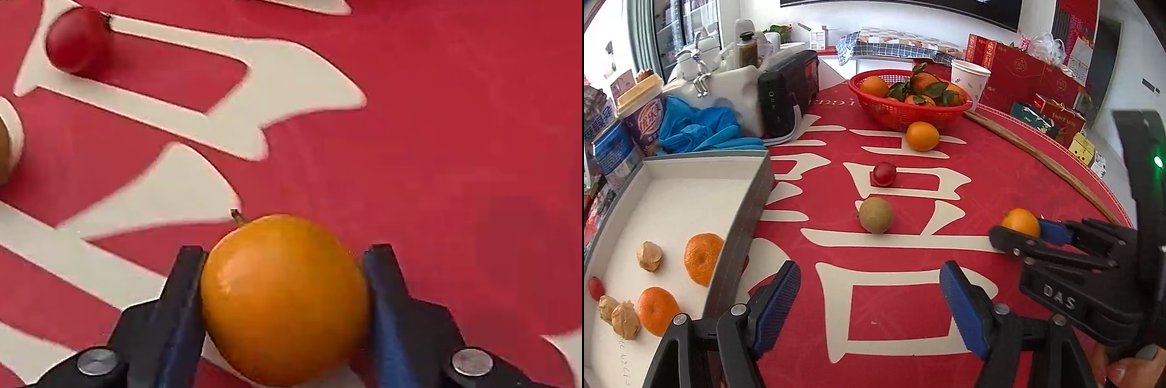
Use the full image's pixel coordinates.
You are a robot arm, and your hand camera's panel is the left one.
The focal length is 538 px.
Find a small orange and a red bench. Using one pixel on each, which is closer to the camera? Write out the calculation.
Small orange: at (286, 298), depth ≈ 9.1 cm
Red bench: at (542, 137), depth ≈ 14.9 cm
Compare the depths: 9.1 < 14.9
Closer: small orange
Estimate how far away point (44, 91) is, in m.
0.168
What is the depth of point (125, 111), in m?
0.161
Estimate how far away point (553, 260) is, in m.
0.126
